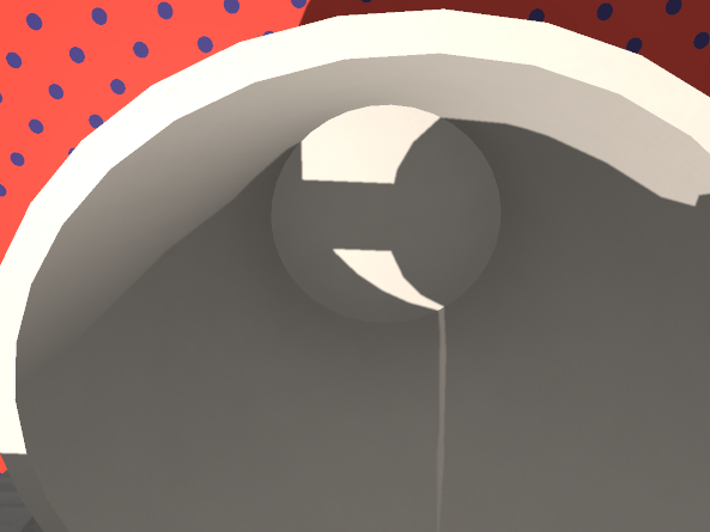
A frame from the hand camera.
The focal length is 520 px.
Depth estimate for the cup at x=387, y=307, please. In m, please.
0.138 metres
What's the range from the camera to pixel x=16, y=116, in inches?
4.9 inches
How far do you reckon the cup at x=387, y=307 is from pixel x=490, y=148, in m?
0.050 metres
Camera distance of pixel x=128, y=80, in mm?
120 millimetres
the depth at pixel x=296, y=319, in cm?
12.7 centimetres
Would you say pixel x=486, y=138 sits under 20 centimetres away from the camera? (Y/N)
Y
